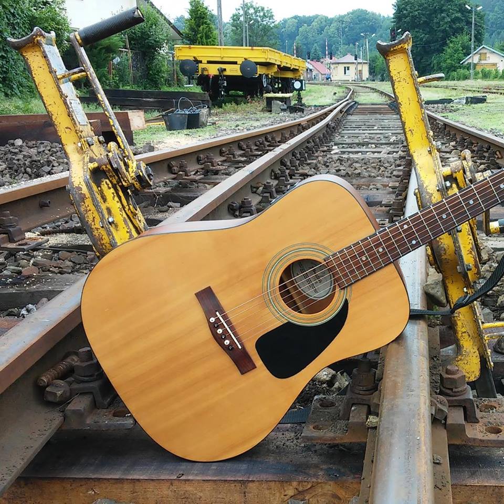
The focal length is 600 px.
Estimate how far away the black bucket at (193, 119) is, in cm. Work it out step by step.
Opposite edges: (193, 111), (193, 129)
Actual size ≈ 35.9 cm
Apparent size = 129 - 111 = 18 px
Depth = focal length × actual size / apparent size = 600 × 35.9 / 18 = 1196.7 cm
